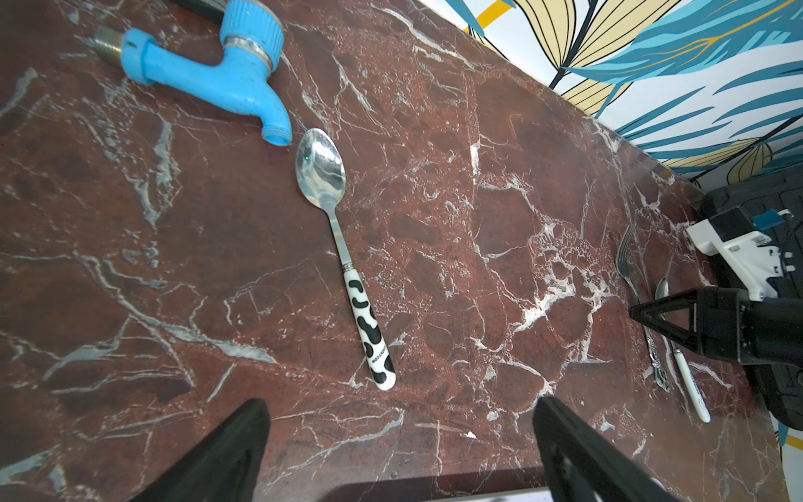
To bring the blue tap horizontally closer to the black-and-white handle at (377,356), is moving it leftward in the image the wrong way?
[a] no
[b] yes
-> b
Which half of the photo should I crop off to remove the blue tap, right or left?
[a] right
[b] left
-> b
